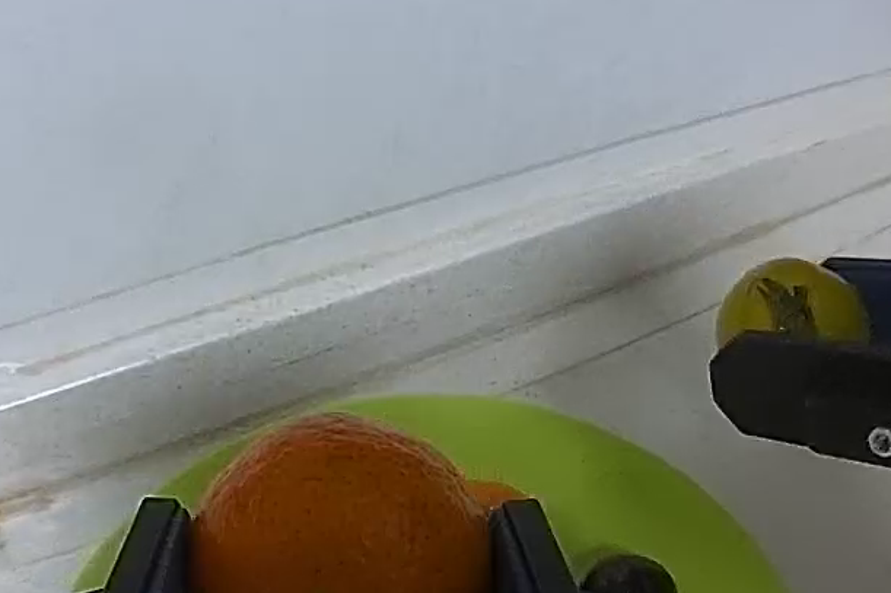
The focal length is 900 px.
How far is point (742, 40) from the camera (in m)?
0.330
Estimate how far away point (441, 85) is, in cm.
28.4
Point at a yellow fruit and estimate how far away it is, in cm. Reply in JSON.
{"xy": [789, 295], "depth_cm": 13.8}
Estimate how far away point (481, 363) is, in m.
0.335
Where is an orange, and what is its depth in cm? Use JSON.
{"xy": [344, 583], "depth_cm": 9.8}
